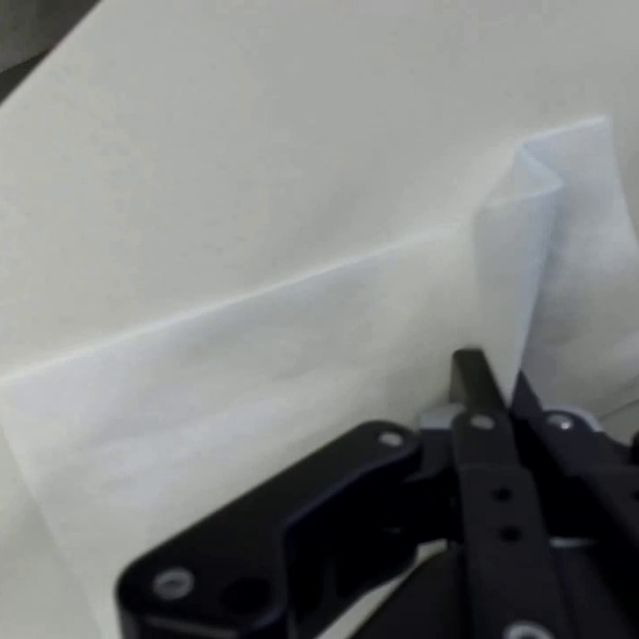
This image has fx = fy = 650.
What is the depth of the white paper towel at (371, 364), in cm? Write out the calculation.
Real span ≈ 17.2 cm
Edges: (44, 513), (637, 245)
Span in the image = sqrt((637 - 44)^2 + (513 - 245)^2) = 651 px
Distance from the camera = focal length * real span / span in the image = 650 * 17.2 / 651 = 17.2 cm
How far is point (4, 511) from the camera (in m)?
0.163
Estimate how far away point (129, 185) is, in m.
0.156
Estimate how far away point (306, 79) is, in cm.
16.0
